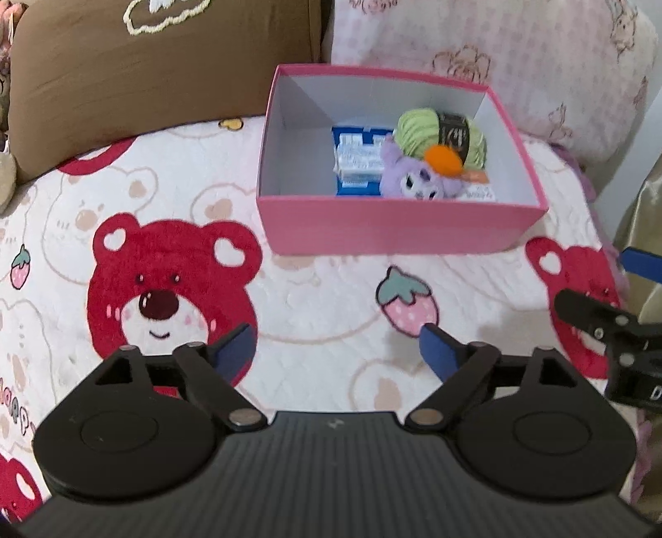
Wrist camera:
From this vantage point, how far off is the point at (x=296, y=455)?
The camera is 5 cm from the point at (x=296, y=455).
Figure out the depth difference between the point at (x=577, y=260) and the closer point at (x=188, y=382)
Approximately 28 cm.
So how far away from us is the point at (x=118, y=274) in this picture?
Somewhere near 30 cm.
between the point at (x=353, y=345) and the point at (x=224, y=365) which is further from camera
The farther one is the point at (x=353, y=345).
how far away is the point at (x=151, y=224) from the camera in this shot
Roughly 33 cm from the viewpoint.
